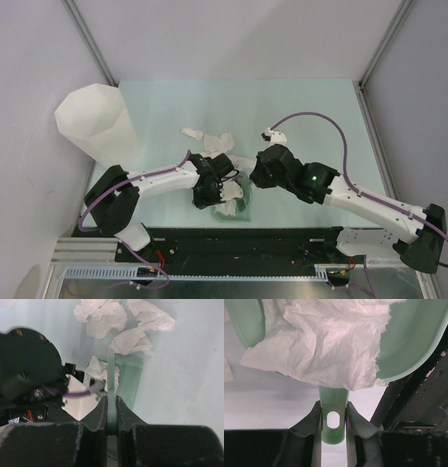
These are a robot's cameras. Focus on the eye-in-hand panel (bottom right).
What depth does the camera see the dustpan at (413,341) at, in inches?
4.2 in.
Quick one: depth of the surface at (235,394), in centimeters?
16.7 cm.
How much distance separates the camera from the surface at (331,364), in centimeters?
10.3 cm.
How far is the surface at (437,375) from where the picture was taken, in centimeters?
15.8 cm.
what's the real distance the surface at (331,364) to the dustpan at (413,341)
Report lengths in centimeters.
6.9 cm.
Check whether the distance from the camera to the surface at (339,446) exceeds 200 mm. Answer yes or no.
Yes.
